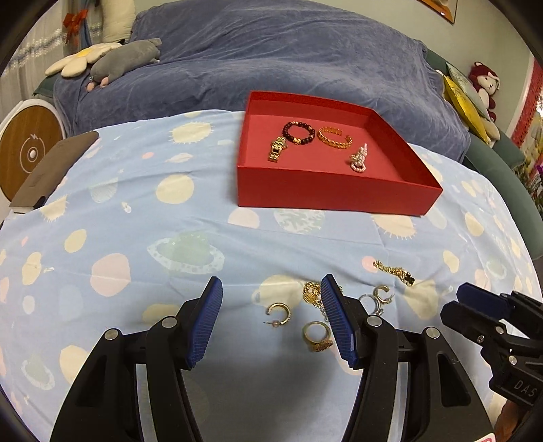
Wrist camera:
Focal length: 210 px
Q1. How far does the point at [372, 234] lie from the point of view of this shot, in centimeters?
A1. Approximately 20.5 centimeters.

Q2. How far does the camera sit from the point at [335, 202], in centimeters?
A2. 20.6 centimeters from the camera.

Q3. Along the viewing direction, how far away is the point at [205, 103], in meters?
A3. I'd estimate 0.663 meters.

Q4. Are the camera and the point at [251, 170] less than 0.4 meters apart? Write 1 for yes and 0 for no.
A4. 1

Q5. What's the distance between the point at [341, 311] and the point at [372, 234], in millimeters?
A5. Best guess: 145 millimeters.

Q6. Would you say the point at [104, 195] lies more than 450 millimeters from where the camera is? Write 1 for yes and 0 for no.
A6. 0

